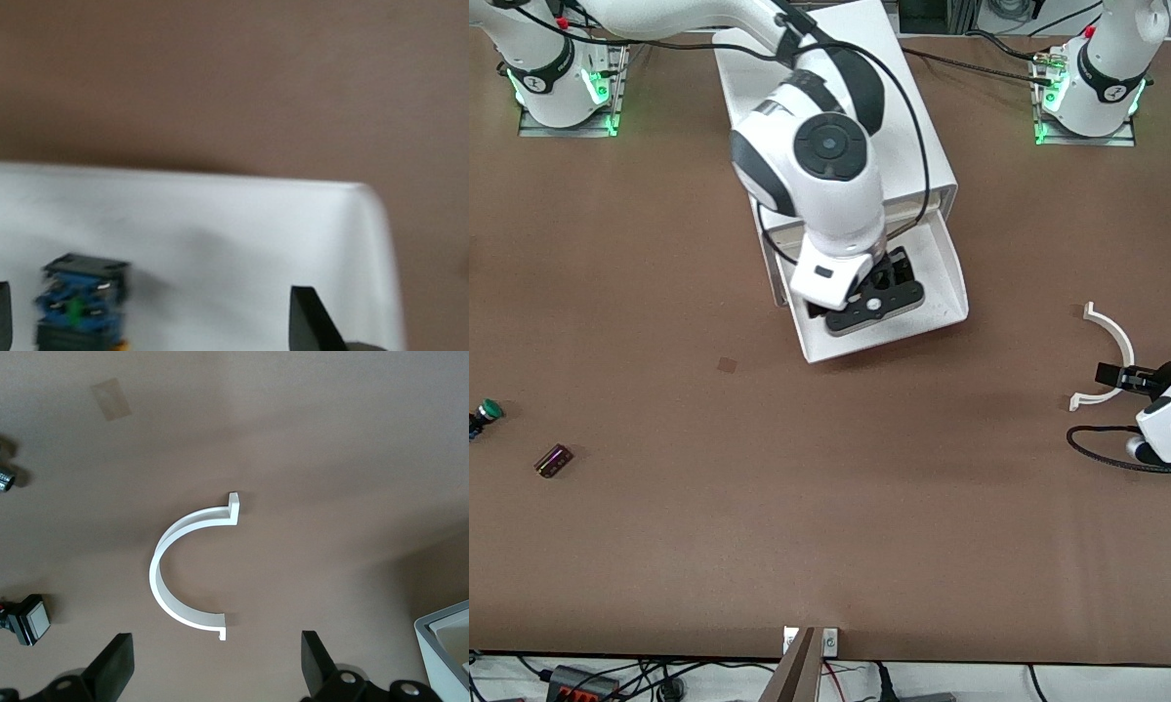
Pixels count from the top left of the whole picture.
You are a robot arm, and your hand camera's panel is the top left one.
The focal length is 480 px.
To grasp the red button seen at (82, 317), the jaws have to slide left.
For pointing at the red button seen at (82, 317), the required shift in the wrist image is down.
